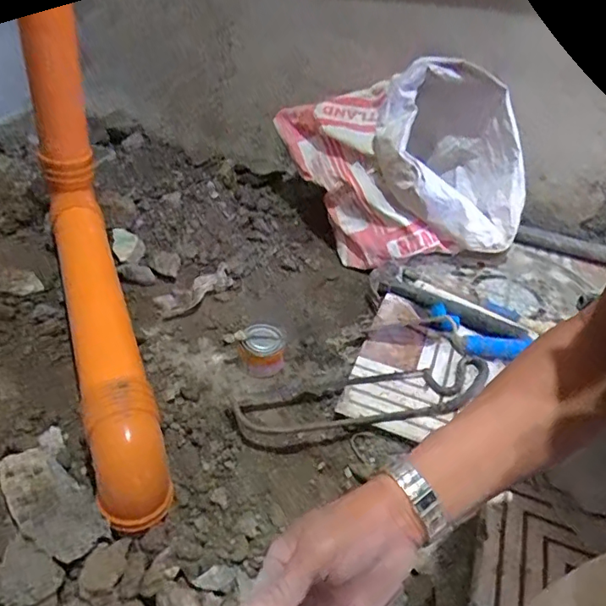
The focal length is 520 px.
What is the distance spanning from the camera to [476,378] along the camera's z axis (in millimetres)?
784

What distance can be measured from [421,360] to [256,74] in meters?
0.842

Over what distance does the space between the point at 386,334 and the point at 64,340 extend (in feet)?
1.664

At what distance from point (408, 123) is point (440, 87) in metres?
0.164

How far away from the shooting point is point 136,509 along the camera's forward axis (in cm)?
62.2

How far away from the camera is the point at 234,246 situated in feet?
3.392

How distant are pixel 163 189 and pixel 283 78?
38.0 centimetres

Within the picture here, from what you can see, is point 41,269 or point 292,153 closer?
point 41,269

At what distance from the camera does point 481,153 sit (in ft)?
3.453

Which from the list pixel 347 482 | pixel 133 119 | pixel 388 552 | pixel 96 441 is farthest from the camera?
pixel 133 119

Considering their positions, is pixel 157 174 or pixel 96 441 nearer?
pixel 96 441

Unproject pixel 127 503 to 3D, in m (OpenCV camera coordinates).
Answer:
(-0.208, 0.237, 0.617)

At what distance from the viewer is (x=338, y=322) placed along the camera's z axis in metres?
0.896

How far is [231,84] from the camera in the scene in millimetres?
1226

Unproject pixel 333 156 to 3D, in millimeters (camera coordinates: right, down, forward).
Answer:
(60, -294, 1046)

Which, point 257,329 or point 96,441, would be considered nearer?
point 96,441

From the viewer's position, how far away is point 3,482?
2.104 feet

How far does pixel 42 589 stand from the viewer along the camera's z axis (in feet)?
1.786

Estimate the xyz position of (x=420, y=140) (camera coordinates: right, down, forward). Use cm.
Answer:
(24.3, -33.7, 108.1)

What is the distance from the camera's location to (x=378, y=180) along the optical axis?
100.6 centimetres

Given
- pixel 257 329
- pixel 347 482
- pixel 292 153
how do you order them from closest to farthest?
pixel 347 482 < pixel 257 329 < pixel 292 153

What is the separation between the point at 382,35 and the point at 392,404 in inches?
40.58

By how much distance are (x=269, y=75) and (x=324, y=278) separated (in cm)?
51.3
